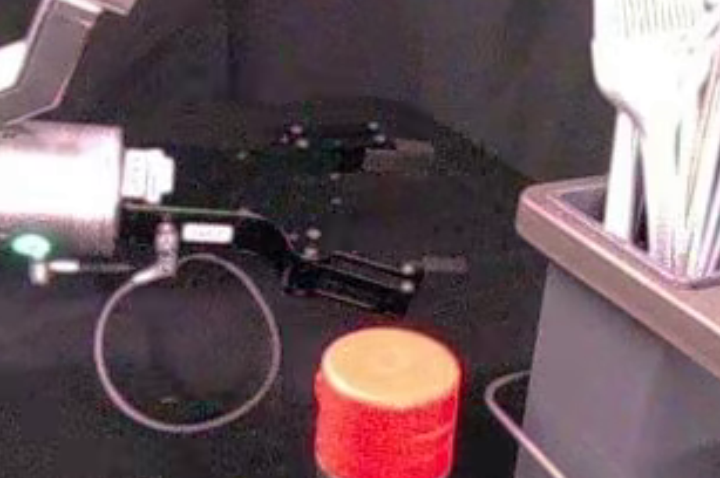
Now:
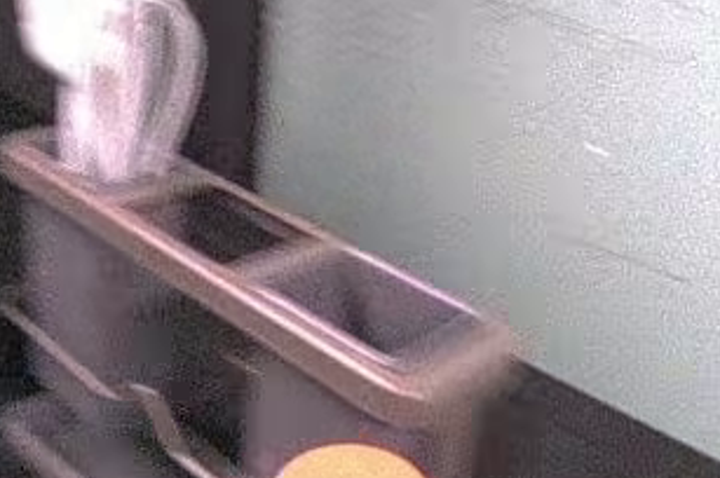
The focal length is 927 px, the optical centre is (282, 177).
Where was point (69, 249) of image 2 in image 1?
[610, 354]
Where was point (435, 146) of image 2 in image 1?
out of view
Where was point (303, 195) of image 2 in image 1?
out of view
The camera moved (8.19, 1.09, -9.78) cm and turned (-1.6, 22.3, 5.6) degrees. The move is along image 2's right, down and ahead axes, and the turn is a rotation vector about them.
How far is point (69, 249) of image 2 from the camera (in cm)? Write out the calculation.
Match in image 1: (610, 354)
Lens distortion: small
Corrected for the turn = (610, 354) rotated by (1.6, -22.3, -5.6) degrees = (250, 304)
Parallax in x = 250 - 69 = 181 px
Pixels from centre = 250 - 282 = -32 px
Depth = (focal length * move right - pixels from centre * move ahead) / parallax = (927 * 8.19 - (-32) * (-9.78)) / 181 = (7592.13 - 312.96) / 181 = 7279.17 / 181 = 40.2 cm
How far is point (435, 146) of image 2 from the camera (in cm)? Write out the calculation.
Match in image 1: out of view, so can't triangulate
Estimated depth ~ 95.6 cm
